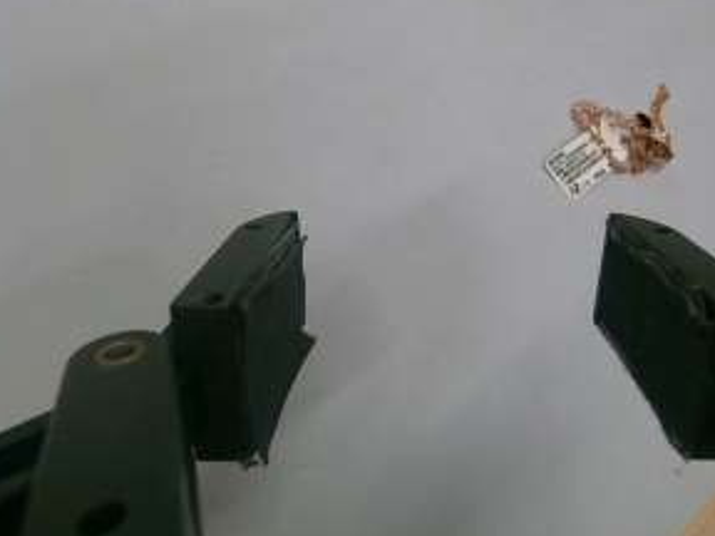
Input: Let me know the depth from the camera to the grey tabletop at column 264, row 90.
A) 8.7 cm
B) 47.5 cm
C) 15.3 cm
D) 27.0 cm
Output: C) 15.3 cm
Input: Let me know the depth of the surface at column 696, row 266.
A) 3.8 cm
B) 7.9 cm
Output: B) 7.9 cm
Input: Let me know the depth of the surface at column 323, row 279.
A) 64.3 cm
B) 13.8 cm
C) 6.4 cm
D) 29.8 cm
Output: B) 13.8 cm
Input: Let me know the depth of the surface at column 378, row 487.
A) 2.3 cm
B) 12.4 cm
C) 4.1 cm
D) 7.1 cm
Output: B) 12.4 cm
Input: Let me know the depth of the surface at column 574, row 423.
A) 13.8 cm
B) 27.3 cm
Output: A) 13.8 cm
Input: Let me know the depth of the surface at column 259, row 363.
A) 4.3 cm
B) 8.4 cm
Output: B) 8.4 cm
